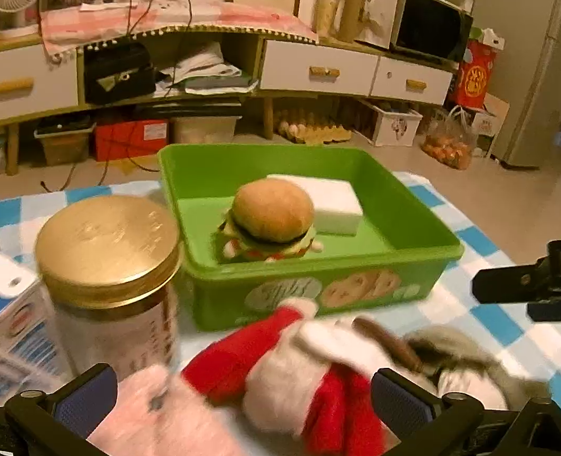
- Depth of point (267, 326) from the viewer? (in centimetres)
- That's 24.4 centimeters.
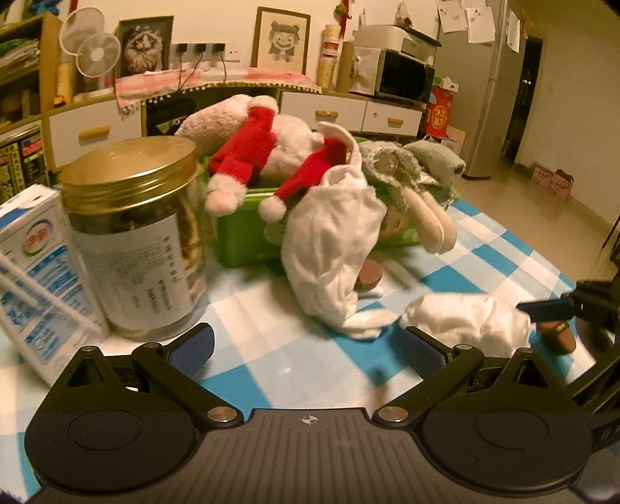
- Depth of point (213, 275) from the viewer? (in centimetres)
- That's 22.0 centimeters.
